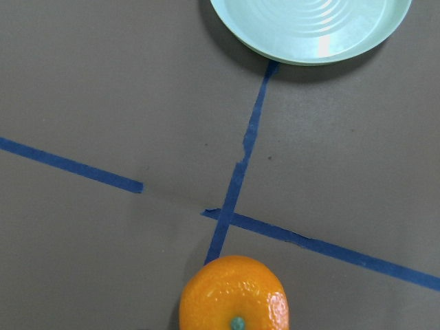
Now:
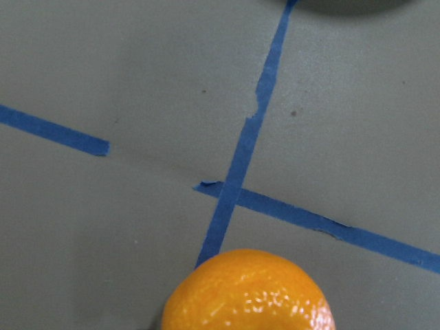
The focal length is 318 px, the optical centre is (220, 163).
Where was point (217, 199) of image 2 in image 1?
[217, 221]
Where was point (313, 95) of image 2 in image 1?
[284, 143]
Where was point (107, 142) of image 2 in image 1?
[142, 183]
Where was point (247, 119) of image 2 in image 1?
[236, 163]
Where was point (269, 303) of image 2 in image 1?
[242, 288]
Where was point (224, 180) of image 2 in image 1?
[221, 207]
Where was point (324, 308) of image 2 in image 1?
[277, 292]
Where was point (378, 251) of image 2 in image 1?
[332, 255]
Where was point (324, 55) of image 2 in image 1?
[293, 113]
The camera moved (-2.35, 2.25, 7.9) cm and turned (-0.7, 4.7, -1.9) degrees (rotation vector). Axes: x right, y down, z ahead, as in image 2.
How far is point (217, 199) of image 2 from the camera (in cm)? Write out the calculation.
Match in image 1: (217, 221)
Lens distortion: small
Corrected for the turn = (217, 221) rotated by (0.7, -4.7, 1.9) degrees = (189, 217)
Disparity in x = 189 - 217 = -28 px
Pixels from centre = 189 - 220 = -31 px
Depth = (focal length * move right - pixels from centre * move ahead) / disparity = (318 * (-2.35) - (-31) * 7.9) / (-28) = (-747.3 - (-244.9)) / (-28) = -502.4 / (-28) = 17.9 cm
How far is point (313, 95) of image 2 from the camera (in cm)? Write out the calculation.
Match in image 1: (284, 143)
Lens distortion: small
Corrected for the turn = (284, 143) rotated by (0.7, -4.7, 1.9) degrees = (258, 141)
Disparity in x = 258 - 313 = -55 px
Pixels from centre = 258 - 220 = 38 px
Depth = (focal length * move right - pixels from centre * move ahead) / disparity = (318 * (-2.35) - 38 * 7.9) / (-55) = (-747.3 - 300.2) / (-55) = -1047.5 / (-55) = 19.0 cm
